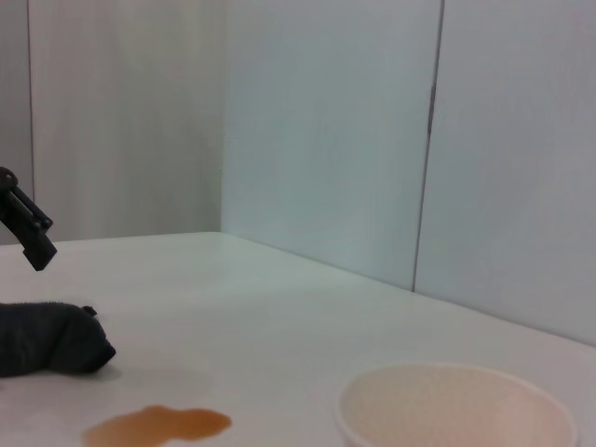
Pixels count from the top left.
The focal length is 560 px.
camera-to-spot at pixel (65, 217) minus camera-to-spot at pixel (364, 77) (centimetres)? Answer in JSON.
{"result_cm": 88.0}
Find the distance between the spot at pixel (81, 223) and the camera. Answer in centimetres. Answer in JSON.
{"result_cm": 147.3}
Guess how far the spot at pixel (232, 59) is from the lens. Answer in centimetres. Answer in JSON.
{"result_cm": 81.7}
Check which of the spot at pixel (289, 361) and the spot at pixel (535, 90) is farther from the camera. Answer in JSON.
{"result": "spot at pixel (535, 90)"}
